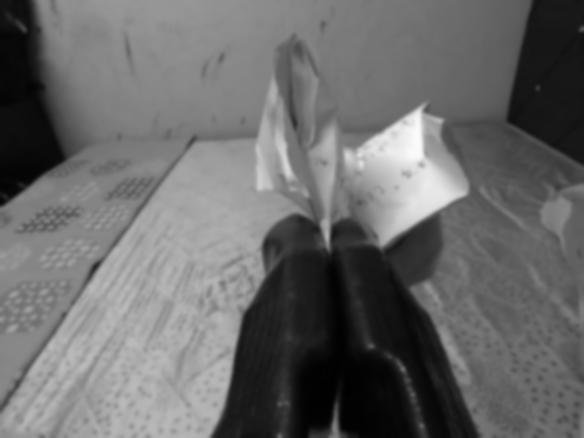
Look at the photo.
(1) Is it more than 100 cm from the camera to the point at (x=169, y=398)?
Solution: no
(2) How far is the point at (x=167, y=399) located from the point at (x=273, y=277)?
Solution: I get 54.6 cm.
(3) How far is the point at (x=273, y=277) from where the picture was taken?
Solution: Around 7.0 cm.
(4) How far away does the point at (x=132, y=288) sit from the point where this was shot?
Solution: It's 73.0 cm away.
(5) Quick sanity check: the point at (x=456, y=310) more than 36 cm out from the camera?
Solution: yes
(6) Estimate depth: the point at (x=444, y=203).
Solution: Close to 11.3 cm.
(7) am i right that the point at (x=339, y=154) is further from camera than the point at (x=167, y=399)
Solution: no
